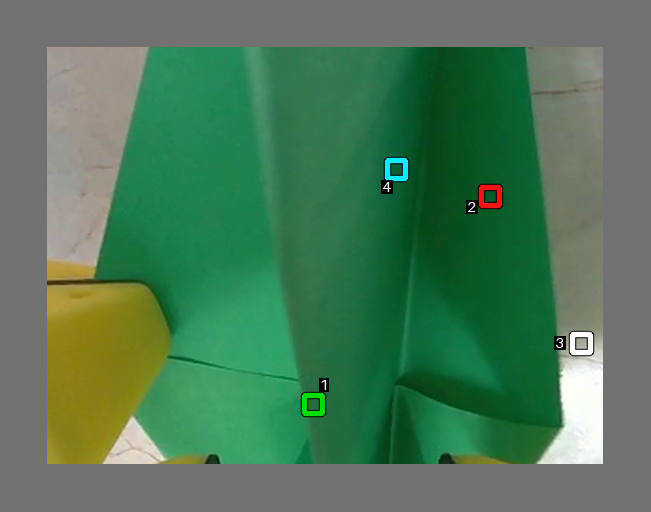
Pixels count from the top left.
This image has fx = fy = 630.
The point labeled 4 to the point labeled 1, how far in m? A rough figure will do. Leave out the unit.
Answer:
0.04
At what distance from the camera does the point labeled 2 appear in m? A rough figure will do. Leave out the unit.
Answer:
0.11
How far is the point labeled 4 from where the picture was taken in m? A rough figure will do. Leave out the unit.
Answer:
0.11
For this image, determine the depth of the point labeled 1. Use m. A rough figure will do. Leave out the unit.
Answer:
0.11
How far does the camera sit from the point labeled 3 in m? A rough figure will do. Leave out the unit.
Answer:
0.12
